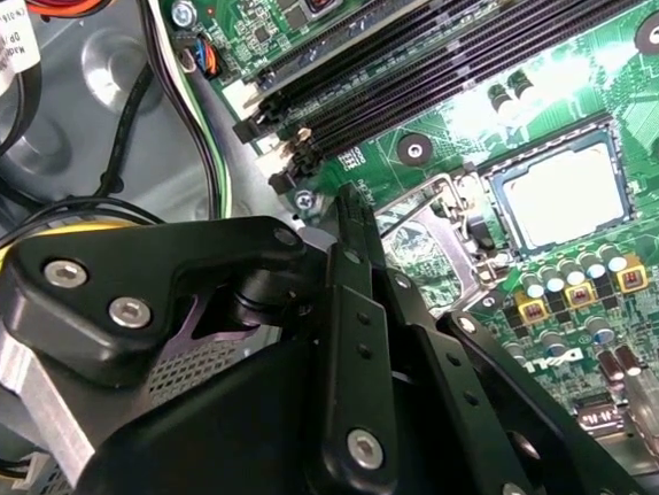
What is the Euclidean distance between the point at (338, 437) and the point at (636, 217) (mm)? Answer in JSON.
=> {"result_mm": 155}
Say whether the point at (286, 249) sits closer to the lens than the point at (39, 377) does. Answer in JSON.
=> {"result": false}
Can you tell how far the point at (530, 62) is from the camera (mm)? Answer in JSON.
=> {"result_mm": 140}
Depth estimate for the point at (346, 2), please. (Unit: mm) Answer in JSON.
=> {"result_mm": 131}
